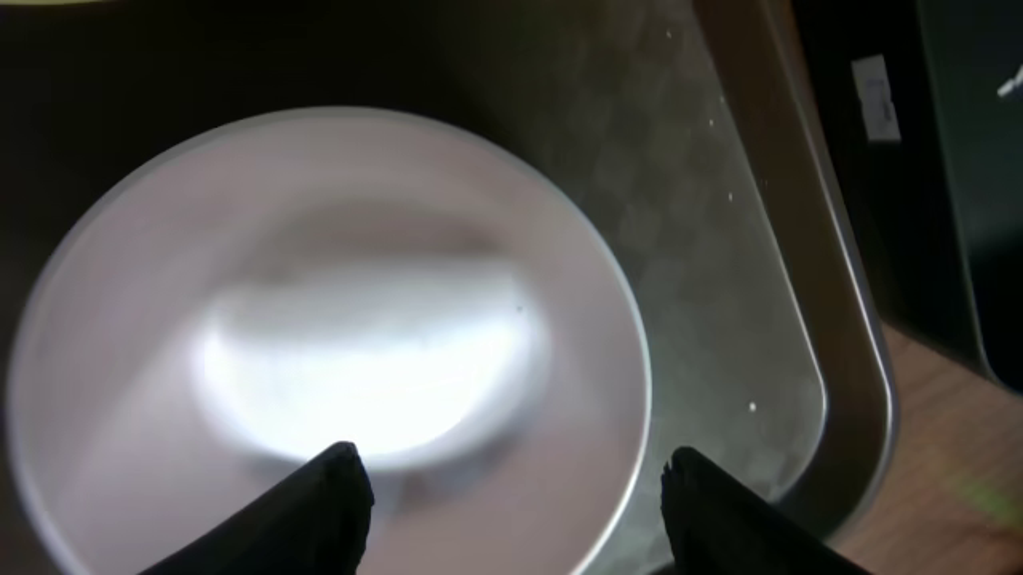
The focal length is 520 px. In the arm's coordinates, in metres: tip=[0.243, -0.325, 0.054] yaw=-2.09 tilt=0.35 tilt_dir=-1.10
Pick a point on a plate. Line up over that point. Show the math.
Plate: at (336, 280)
Where the gripper would land: (476, 380)
Offset right in the image ~ -0.036 m
Offset up in the image ~ 0.028 m
Image right, in the arm's axes = (cos(yaw), sin(yaw)) = (cos(-2.09), sin(-2.09)) = (-0.496, -0.868)
Image up, in the arm's axes = (-sin(yaw), cos(yaw)) = (0.868, -0.496)
Move = offset right * image right + offset up * image up = -0.036 * (-0.496, -0.868) + 0.028 * (0.868, -0.496) = (0.042, 0.017) m
Goal = tip + move = (0.243, -0.325) + (0.042, 0.017) = (0.285, -0.308) m
Distance to move = sqrt(0.042**2 + 0.017**2) = 0.045 m
Lined up already (within 0.02 m)? 0.045 >= 0.02, so no
